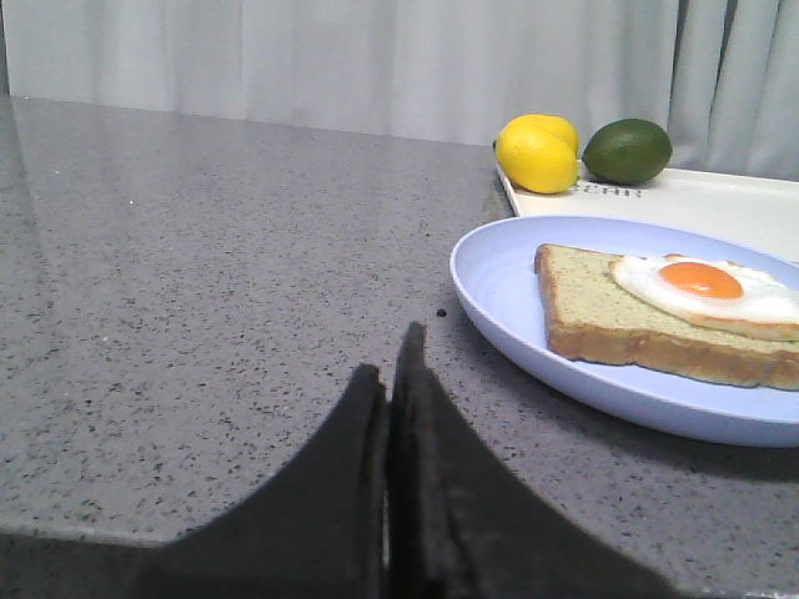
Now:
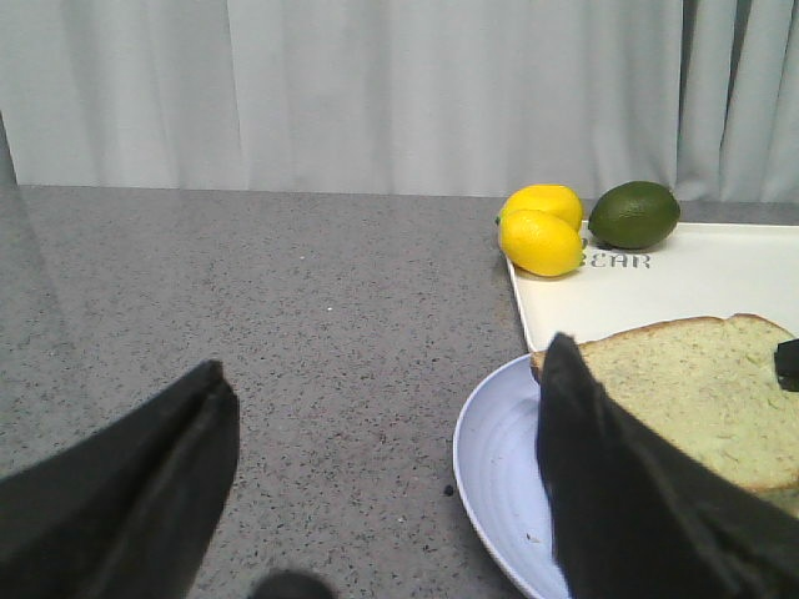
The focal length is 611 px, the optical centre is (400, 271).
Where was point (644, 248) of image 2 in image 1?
[635, 185]
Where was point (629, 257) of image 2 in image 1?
[621, 190]
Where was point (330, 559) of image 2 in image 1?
[319, 345]
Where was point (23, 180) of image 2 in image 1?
[15, 92]
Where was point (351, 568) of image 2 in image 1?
[340, 352]
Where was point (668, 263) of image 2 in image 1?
[658, 197]
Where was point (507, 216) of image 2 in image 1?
[506, 129]
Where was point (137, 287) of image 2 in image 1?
[128, 167]
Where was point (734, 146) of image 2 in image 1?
[723, 110]
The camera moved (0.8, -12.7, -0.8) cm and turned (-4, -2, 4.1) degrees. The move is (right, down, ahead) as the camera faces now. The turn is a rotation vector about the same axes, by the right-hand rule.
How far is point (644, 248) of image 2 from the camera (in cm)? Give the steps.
Same point in image 1: (635, 185)
Lens distortion: small
Corrected for the turn = (635, 185) rotated by (4, 2, -4.1) degrees = (655, 122)
Parallax in y = 122 - 248 = -126 px
Pixels from centre = 122 - 271 = -149 px
Depth = (focal length * move down - pixels from centre * move ahead) / parallax = (611 * (-12.7) - (-149) * (-0.8)) / (-126) = (-7759.7 - 119.2) / (-126) = -7878.9 / (-126) = 62.5 cm
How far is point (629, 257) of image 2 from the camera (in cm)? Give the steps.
Same point in image 1: (621, 190)
Lens distortion: small
Corrected for the turn = (621, 190) rotated by (4, 2, -4.1) degrees = (640, 128)
Parallax in y = 128 - 257 = -129 px
Pixels from centre = 128 - 271 = -143 px
Depth = (focal length * move down - pixels from centre * move ahead) / parallax = (611 * (-12.7) - (-143) * (-0.8)) / (-129) = (-7759.7 - 114.4) / (-129) = -7874.1 / (-129) = 61.0 cm
